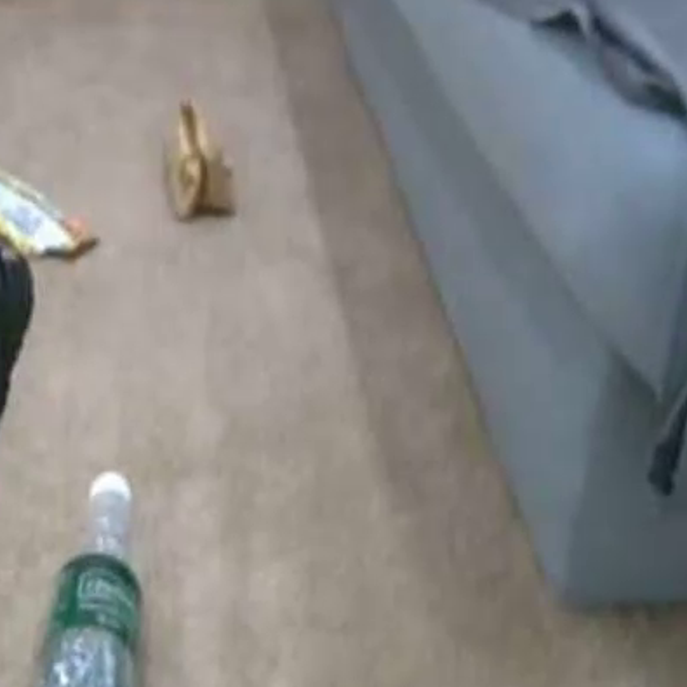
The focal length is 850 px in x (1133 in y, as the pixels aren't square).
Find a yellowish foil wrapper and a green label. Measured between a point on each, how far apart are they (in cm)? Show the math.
Yellowish foil wrapper: pixel (25, 213), depth ≈ 98.6 cm
Green label: pixel (91, 616), depth ≈ 53.7 cm
Gap in the image plane ≈ 29.7 cm
Depth gap = 98.6 - 53.7 = 44.9 cm
Straight-line distance = √(gap in the image plane² + depth gap²) = √(29.7² + 44.9²) = 53.8 cm
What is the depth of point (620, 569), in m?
0.635
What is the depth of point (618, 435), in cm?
57.6
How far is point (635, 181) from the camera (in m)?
0.502
